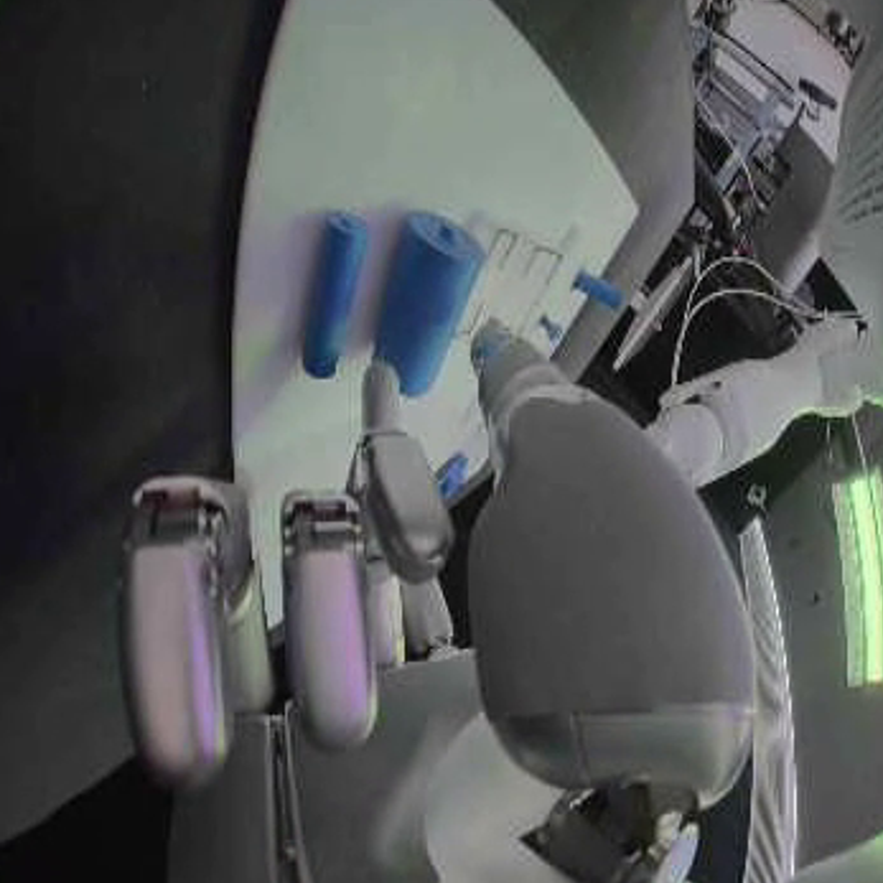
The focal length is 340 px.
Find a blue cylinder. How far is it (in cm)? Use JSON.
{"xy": [436, 265], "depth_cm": 11.5}
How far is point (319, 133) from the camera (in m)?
0.077
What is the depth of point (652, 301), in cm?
152.8
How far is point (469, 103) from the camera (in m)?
0.104
